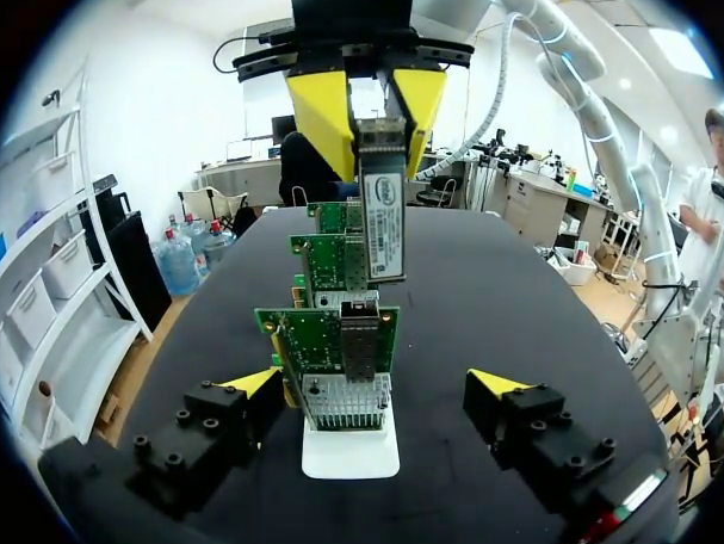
| the surface at (x=561, y=149) depth estimate (inches) | 89.0 |
| the surface at (x=252, y=284) depth estimate (inches) | 14.8 |
| the optical module located at (x=382, y=227) depth estimate (inches) | 3.1 |
| the boards located at (x=299, y=335) depth estimate (inches) | 4.6 |
| the end card located at (x=320, y=348) depth estimate (inches) | 4.8 |
| the surface at (x=410, y=288) depth estimate (inches) | 14.6 |
| the surface at (x=365, y=288) depth (from camera) (inches) | 7.5 |
